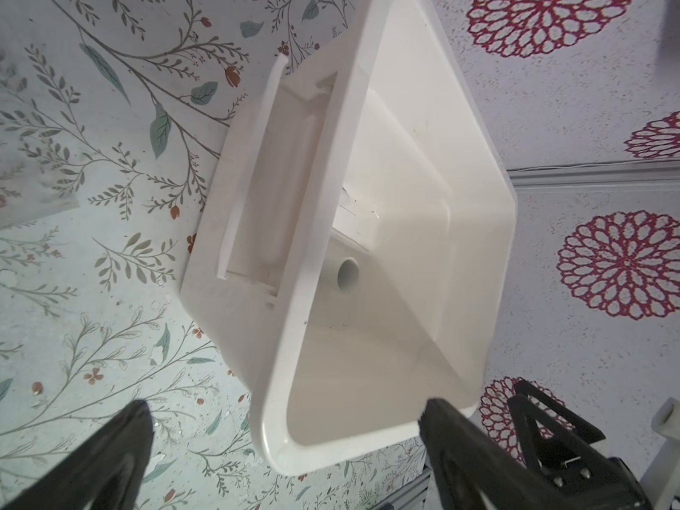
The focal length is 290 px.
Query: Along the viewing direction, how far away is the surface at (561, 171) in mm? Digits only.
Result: 766
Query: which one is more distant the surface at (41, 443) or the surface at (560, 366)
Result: surface at (560, 366)
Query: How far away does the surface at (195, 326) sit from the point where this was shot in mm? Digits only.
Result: 253
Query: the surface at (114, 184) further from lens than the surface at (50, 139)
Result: yes
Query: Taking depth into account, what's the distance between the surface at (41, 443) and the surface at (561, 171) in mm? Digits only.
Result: 984
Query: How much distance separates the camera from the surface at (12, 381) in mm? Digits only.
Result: 157
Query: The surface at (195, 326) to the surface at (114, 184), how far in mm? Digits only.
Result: 133
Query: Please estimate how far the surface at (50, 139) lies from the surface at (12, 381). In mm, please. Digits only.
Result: 154
